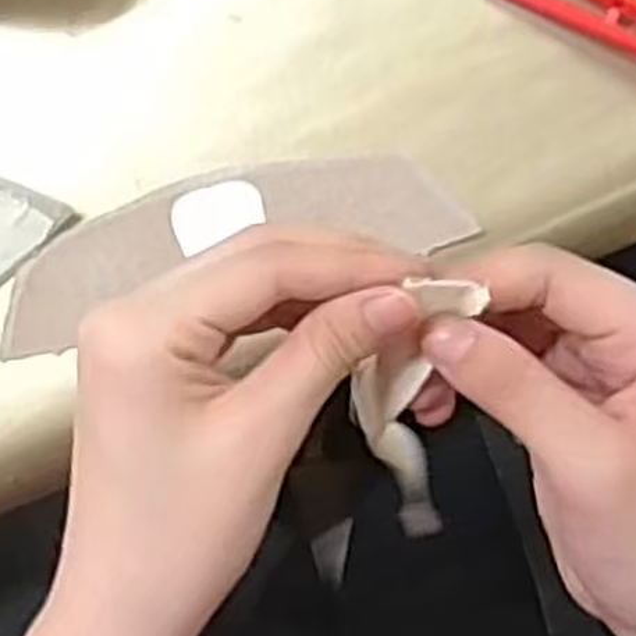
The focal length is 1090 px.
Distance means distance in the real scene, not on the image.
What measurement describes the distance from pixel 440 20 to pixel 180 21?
0.325ft

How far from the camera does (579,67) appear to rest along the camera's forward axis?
1.355 feet

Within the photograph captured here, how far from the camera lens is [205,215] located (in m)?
0.406

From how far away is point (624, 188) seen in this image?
16.43 inches

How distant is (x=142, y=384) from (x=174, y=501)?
0.030 meters

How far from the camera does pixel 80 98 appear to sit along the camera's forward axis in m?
0.401

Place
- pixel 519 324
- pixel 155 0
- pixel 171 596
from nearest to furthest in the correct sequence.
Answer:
pixel 171 596
pixel 519 324
pixel 155 0

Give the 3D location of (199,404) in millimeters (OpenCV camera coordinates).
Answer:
(-30, 22, 275)

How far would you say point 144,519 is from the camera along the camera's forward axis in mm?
269

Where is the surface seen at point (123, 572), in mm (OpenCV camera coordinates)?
(-49, 63, 272)

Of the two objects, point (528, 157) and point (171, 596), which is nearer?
point (171, 596)

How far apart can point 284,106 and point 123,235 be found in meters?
0.079

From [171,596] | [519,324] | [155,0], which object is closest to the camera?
[171,596]

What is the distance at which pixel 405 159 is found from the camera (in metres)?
0.411

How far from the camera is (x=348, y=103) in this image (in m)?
0.411

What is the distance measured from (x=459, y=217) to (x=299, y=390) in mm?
152

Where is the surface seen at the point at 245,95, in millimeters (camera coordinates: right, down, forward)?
(-28, -85, 408)

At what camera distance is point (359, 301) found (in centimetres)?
28.1

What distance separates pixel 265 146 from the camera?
1.342ft

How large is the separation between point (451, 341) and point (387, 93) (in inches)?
5.98

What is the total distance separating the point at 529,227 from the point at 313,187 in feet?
0.270

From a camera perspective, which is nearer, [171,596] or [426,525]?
[171,596]
